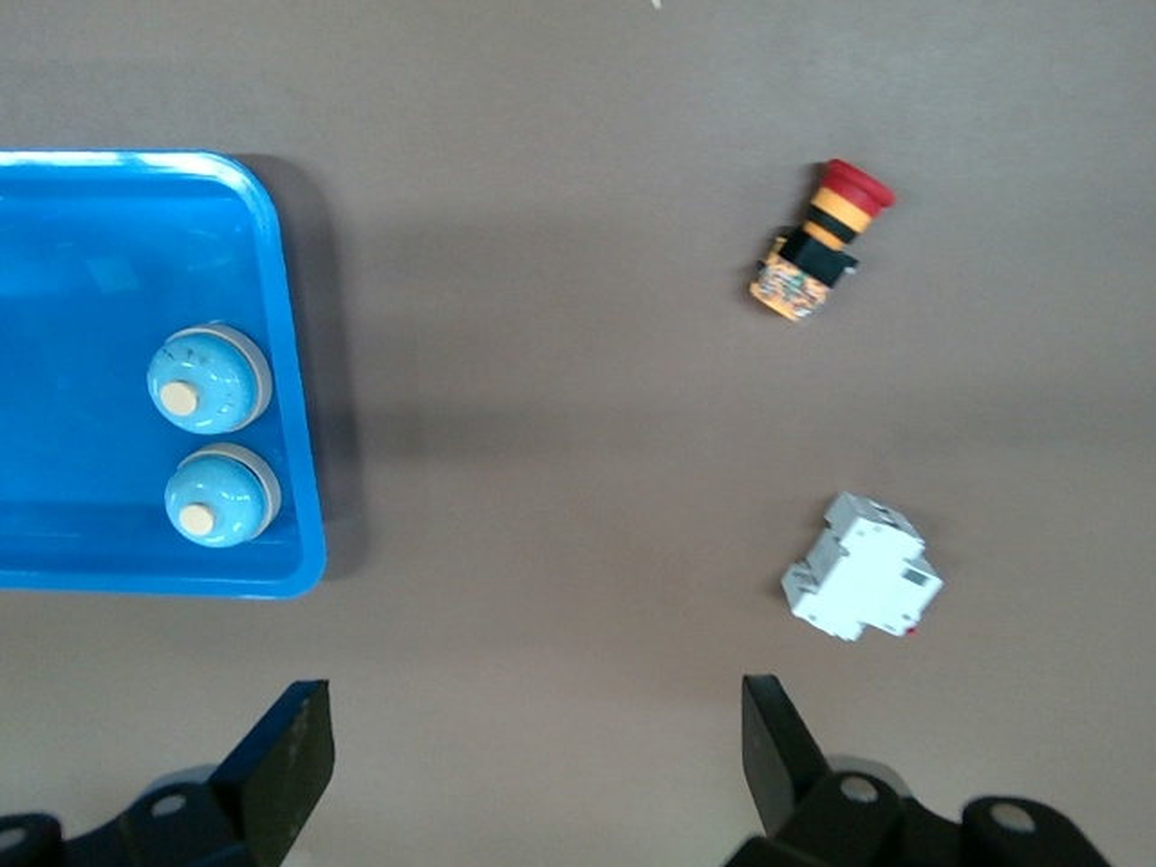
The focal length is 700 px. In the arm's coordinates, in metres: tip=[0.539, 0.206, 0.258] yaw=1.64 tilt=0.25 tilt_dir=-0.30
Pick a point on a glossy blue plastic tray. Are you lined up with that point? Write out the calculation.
Glossy blue plastic tray: pixel (130, 248)
Where the gripper would land: (599, 384)
Error right in the picture ≈ -0.265 m
Error up in the picture ≈ 0.081 m
Picture right, in the arm's axes = (cos(yaw), sin(yaw)) = (cos(1.64), sin(1.64)) = (-0.069, 0.998)
Picture up, in the arm's axes = (-sin(yaw), cos(yaw)) = (-0.998, -0.069)
Move = error right × picture right + error up × picture up = -0.265 × (-0.069, 0.998) + 0.081 × (-0.998, -0.069) = (-0.063, -0.270) m
Target = tip + move = (0.539, 0.206) + (-0.063, -0.270) = (0.476, -0.064) m
Length of the move = √((-0.063)² + (-0.270)²) = 0.277 m
Lined up (within 0.02 m)? 0.277 ≥ 0.02, so no
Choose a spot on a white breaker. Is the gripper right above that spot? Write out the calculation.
White breaker: pixel (864, 577)
Where the gripper would land: (599, 384)
Error right in the picture ≈ 0.155 m
Error up in the picture ≈ -0.106 m
Picture right, in the arm's axes = (cos(yaw), sin(yaw)) = (cos(1.64), sin(1.64)) = (-0.069, 0.998)
Picture up, in the arm's axes = (-sin(yaw), cos(yaw)) = (-0.998, -0.069)
Move = error right × picture right + error up × picture up = 0.155 × (-0.069, 0.998) + (-0.106) × (-0.998, -0.069) = (0.095, 0.162) m
Target = tip + move = (0.539, 0.206) + (0.095, 0.162) = (0.634, 0.368) m
Length of the move = √(0.095² + 0.162²) = 0.188 m
Lined up (within 0.02 m)? 0.188 ≥ 0.02, so no
